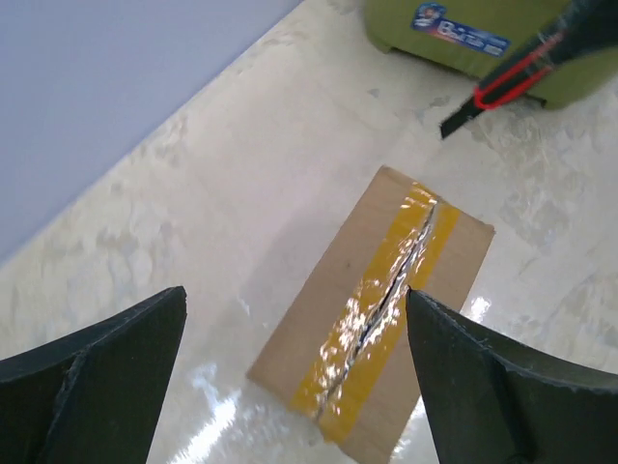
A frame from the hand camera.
How distant is the box seen at (335, 360) from the gripper fingertips? Measure in cm.
13.7
Which way should I jog the tool to line it up with the yellow tape seen at (335, 415), left or right?
right
